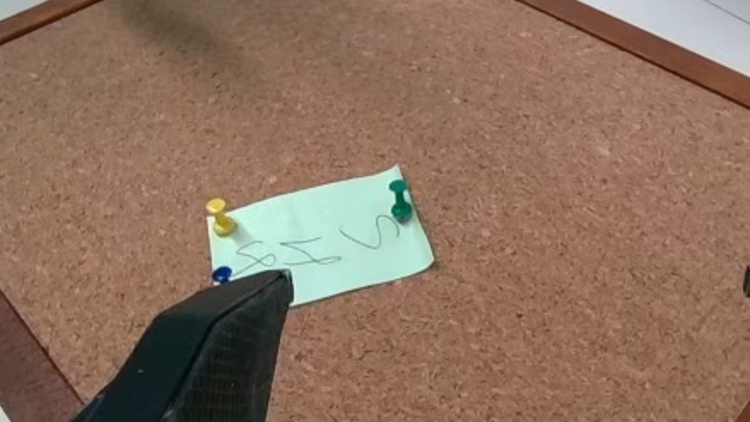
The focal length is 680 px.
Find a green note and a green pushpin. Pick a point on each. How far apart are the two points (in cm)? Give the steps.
Green note: at (333, 233), depth ~ 24.4 cm
Green pushpin: at (402, 211), depth ~ 24.3 cm
Gap across the image ~ 2.6 cm
Depth gap = 24.4 - 24.3 = 0.1 cm
Distance = sqrt(gap across the image**2 + depth gap**2) = sqrt(2.6**2 + 0.1**2) = 2.6 cm
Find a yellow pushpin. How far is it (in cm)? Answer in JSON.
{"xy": [216, 207], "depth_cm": 23.7}
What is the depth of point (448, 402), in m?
0.20
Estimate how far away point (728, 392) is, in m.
0.20
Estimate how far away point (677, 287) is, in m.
0.23
